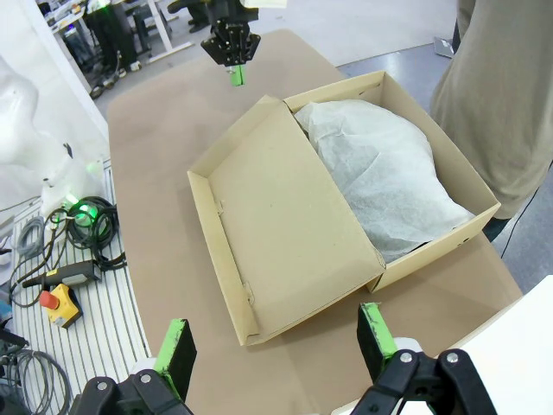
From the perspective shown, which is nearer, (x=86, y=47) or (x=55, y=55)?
(x=55, y=55)

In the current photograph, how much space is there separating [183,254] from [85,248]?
1.277 feet

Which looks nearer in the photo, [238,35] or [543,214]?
[238,35]

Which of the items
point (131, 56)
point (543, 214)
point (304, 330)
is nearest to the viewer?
point (304, 330)

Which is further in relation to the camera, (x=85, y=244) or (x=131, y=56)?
(x=131, y=56)

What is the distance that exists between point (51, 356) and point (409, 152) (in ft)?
2.970

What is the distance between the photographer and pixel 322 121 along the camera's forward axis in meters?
0.480

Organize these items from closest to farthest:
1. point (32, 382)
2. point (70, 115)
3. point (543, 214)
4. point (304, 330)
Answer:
point (304, 330), point (32, 382), point (543, 214), point (70, 115)

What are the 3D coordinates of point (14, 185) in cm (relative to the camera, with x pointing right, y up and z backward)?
(-200.7, 25.0, -186.8)

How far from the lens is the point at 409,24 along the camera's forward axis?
6.633 feet

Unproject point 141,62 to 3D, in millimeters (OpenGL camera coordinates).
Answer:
(-1369, 1625, -2847)

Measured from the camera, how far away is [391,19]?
209.9 centimetres

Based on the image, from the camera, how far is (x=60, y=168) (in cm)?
72.9

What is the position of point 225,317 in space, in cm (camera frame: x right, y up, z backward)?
(-7.2, -15.9, -48.0)

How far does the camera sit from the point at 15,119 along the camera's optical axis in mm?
516

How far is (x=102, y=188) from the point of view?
89.0cm

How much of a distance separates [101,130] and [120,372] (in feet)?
7.006

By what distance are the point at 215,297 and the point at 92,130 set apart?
7.369 feet

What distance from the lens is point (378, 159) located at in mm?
414

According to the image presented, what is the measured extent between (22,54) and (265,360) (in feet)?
7.524

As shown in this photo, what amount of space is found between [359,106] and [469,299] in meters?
0.342

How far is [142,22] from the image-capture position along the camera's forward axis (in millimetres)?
2629

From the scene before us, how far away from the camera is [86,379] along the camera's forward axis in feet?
1.911
